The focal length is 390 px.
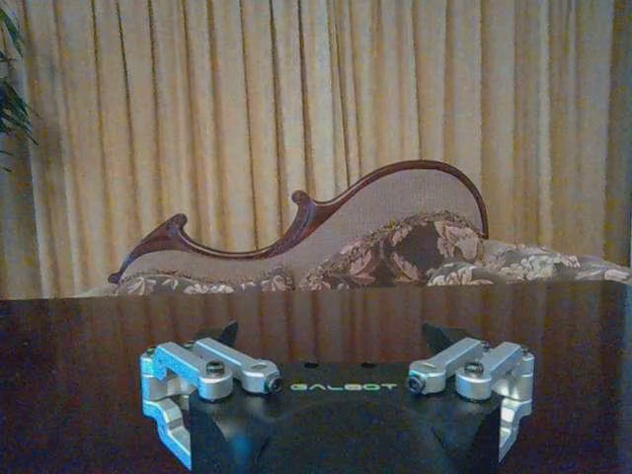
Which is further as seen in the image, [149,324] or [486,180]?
[486,180]

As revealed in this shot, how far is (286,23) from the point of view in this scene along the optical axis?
212.8 cm

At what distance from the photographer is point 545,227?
2.15 meters

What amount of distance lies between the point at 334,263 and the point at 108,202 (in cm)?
158.3

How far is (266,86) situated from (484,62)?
122.3 centimetres

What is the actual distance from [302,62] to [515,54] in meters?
1.18

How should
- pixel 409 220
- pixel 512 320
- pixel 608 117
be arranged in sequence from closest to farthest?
pixel 512 320 → pixel 409 220 → pixel 608 117

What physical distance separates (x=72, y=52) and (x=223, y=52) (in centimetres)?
88.8

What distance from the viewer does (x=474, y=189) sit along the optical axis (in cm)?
167.3

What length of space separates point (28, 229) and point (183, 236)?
125.4cm

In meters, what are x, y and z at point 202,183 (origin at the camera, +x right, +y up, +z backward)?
(-0.636, 0.327, -2.250)

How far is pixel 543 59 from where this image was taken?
209.3cm

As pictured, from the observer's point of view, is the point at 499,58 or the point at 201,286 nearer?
the point at 201,286

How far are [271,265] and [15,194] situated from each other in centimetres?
175.9

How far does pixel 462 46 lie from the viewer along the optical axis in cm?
212.9

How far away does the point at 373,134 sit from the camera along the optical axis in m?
2.21

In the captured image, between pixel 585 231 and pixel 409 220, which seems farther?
pixel 585 231

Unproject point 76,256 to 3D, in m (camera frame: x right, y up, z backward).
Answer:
(-1.416, -0.103, -2.303)

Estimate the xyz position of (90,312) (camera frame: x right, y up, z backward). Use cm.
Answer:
(-28.1, -9.3, -48.6)

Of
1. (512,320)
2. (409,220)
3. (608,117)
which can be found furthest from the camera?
(608,117)

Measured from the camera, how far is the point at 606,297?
1.488ft

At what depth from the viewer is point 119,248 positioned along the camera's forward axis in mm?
2346

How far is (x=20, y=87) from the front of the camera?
222.7cm
